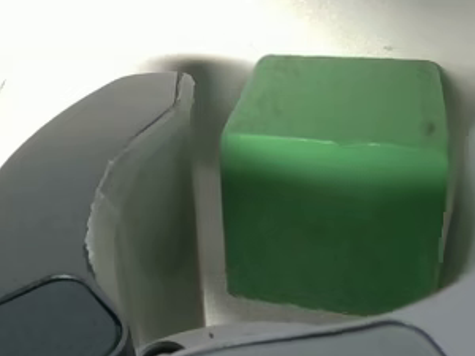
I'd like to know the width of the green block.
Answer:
Somewhere near 4.0cm.
